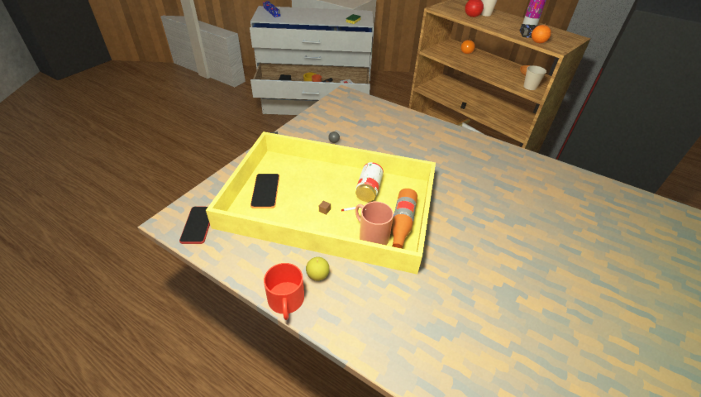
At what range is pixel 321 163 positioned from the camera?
1370 mm

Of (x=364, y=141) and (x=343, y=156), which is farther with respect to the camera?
(x=364, y=141)

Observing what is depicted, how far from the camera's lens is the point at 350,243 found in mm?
1031

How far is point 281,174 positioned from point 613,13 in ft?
5.783

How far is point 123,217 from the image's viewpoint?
213.9 centimetres

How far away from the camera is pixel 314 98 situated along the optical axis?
8.459ft

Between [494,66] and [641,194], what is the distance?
0.850 metres

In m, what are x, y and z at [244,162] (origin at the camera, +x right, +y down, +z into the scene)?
(-0.336, -0.114, 1.244)

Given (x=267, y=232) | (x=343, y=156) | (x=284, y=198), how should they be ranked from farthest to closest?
(x=343, y=156) → (x=284, y=198) → (x=267, y=232)

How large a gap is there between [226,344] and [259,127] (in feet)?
5.308

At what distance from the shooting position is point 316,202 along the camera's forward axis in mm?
1229

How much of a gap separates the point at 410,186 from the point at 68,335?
155.6 cm

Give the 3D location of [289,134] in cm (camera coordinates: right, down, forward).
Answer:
(-23.1, -24.4, 149.4)

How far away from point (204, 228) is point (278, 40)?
1733 millimetres

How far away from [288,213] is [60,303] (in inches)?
51.82

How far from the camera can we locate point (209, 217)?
43.54 inches

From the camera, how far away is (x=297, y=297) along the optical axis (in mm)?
927

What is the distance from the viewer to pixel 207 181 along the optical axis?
128.4 cm

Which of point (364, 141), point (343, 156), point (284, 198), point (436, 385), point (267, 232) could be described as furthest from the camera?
point (364, 141)

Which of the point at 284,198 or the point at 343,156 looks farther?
the point at 343,156

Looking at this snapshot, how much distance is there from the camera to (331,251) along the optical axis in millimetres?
1071

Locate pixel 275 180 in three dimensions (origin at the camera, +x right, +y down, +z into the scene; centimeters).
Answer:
(-24.4, -5.8, 128.3)
